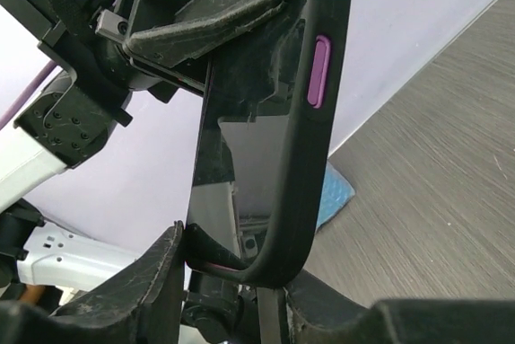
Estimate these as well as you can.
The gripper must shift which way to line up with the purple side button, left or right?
Right
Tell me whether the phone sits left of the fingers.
No
